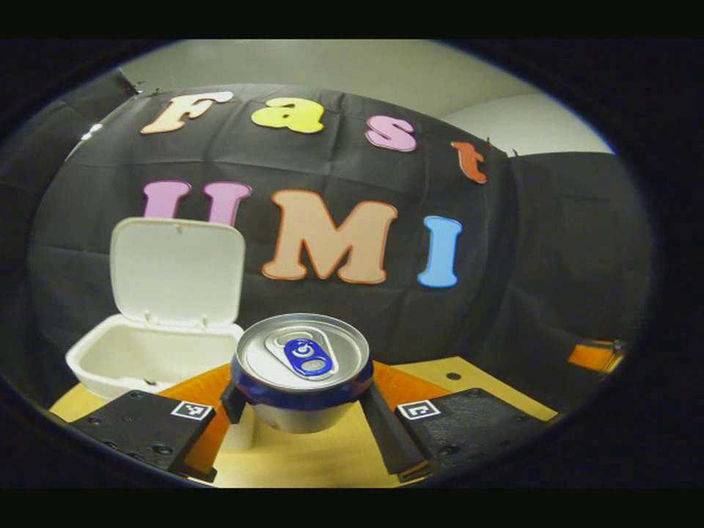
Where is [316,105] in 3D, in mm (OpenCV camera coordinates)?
(-82, -600, 591)

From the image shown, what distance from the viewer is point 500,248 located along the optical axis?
2.550 feet

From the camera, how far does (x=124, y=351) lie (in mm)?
192

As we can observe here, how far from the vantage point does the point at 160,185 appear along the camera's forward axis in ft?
1.45

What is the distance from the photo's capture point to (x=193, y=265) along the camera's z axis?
263 mm

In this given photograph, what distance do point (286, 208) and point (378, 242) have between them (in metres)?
0.28

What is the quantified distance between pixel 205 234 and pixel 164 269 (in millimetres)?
85

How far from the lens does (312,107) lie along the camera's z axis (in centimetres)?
58.9

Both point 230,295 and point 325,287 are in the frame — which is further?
point 325,287

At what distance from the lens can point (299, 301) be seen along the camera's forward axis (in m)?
0.61

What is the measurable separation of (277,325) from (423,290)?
67.2 cm

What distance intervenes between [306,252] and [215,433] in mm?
564

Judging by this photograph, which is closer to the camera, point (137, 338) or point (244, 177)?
point (137, 338)

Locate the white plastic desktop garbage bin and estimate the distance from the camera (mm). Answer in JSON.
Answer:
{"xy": [129, 359], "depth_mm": 200}

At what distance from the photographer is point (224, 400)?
0.07 metres

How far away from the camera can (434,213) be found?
0.71m

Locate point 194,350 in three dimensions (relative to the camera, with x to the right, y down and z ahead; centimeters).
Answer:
(-23.9, 15.8, 27.5)

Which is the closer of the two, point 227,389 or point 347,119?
point 227,389
